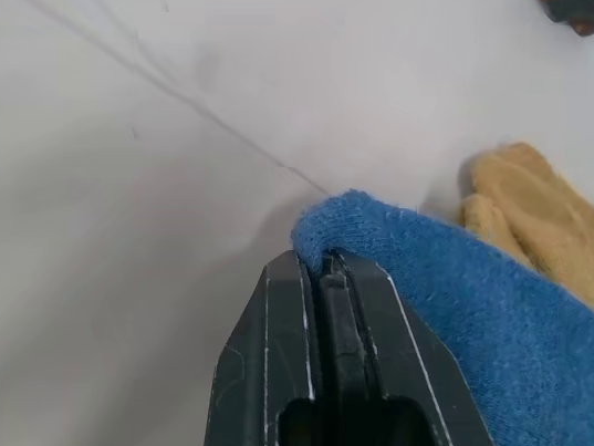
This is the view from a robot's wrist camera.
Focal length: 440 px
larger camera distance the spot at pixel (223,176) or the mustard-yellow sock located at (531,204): mustard-yellow sock located at (531,204)
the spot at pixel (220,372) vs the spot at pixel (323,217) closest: spot at pixel (220,372)
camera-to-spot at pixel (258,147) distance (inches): 6.1
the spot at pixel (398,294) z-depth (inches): 2.9
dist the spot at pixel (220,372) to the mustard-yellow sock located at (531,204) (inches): 6.6
